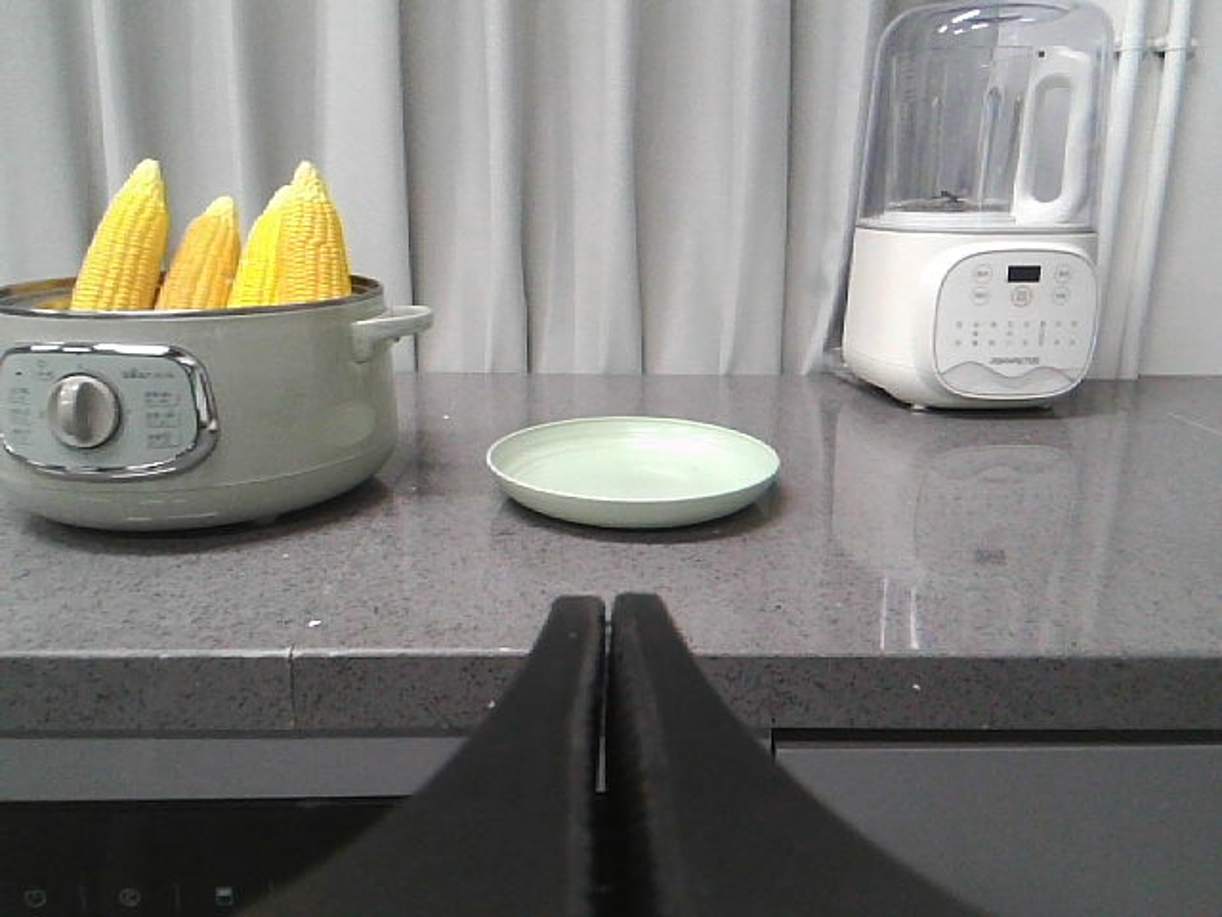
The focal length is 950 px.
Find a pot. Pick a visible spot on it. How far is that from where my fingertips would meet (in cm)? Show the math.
Where the fingertips would meet: at (610, 666), depth ≈ 12.0 cm
Pot: at (226, 415), depth ≈ 52.3 cm
Ahead = object depth - fingertip depth = 52.3 - 12.0 = 40.3 cm
Right of the fingertips ≈ -21.1 cm
Down from the fingertips ≈ -3.8 cm
Total distance = √(ahead² + right² + down²) = √(40.3² + (-21.1)² + (-3.8)²) = 45.6 cm
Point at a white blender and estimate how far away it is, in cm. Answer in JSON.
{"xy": [974, 287], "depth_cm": 81.8}
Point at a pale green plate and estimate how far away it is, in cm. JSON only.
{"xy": [617, 472], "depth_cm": 66.9}
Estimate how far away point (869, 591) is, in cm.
49.9
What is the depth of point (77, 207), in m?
1.003
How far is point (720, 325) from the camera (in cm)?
104.1
